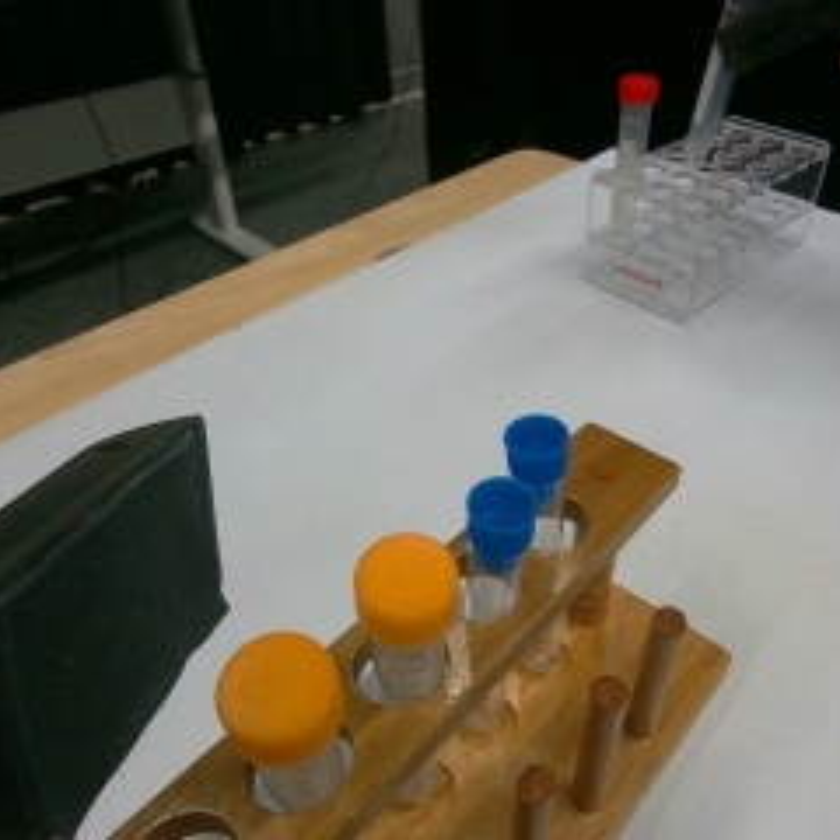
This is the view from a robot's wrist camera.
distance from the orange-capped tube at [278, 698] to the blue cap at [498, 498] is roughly 6.5 cm
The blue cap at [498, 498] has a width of 1.4 cm.
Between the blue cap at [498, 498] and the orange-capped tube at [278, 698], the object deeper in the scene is the blue cap.
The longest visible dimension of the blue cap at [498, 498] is 2.1 cm.
